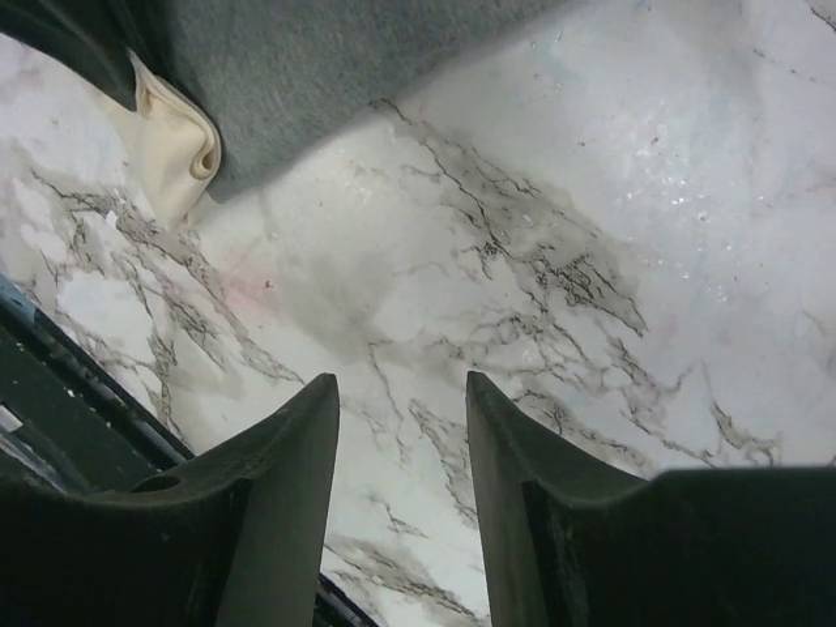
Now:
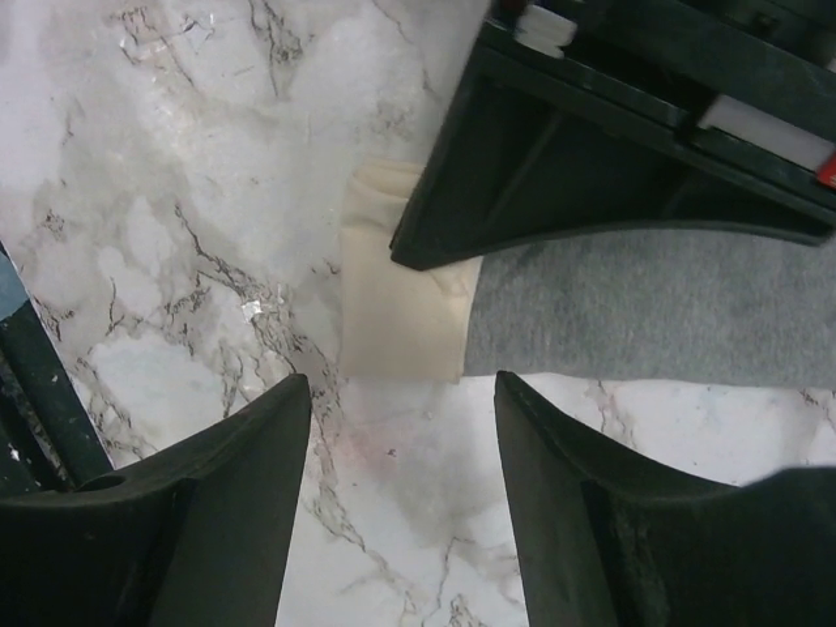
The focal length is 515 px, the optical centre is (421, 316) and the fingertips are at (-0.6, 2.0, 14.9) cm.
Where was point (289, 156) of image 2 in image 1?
[59, 87]
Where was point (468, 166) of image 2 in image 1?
out of view
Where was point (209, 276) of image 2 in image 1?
[76, 210]
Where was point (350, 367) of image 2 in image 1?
[193, 224]
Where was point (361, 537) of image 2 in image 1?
[295, 372]
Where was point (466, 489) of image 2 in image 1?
[348, 288]
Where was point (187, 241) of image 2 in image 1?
[51, 192]
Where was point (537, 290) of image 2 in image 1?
[247, 59]
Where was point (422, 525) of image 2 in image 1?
[335, 342]
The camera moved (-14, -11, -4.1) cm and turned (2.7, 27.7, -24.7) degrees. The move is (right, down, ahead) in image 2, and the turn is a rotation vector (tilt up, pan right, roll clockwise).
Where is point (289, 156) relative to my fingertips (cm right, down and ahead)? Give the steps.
Match in image 1: (59, 87)
Lens distortion: small
With the camera's turn undone = (59, 87) rotated by (-2.7, -27.7, 24.7) degrees = (-260, -287)
Parallax in x = -260 - 289 = -549 px
Pixels from centre = -260 - 421 = -681 px
Depth = (focal length · move right - pixels from centre · move ahead) / parallax = (515 · (-14) - (-681) · (-4.1)) / (-549) = (-7210 - 2792.1) / (-549) = -10002.1 / (-549) = 18.2 cm
Right of the camera = (x - centre x) · depth / focal length = (289 - 421) · 18.2 / 515 = -4.7 cm
Down from the camera = (y - centre y) · depth / focal length = (156 - 316) · 18.2 / 515 = -5.7 cm
From the fingertips = (right, down, depth) - fingertips = (-4.7, -5.7, 18.2) - (-0.6, 2.0, 14.9) = (-4.1, -7.7, 3.3) cm
Is that point where the fingertips would close? no
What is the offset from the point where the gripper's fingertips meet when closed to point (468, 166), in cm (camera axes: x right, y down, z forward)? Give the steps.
Match in image 1: out of view, so can't triangulate
Depth ≈ 13.6 cm
Right of the camera = (x - centre x) · depth / focal length = (468 - 421) · 13.6 / 515 = 1.2 cm
Down from the camera = (y - centre y) · depth / focal length = (166 - 316) · 13.6 / 515 = -4.0 cm
From the fingertips = (right, down, depth) - fingertips = (1.2, -4.0, 13.6) - (-0.6, 2.0, 14.9) = (1.8, -6.0, -1.3) cm
Is that point where the fingertips would close? no
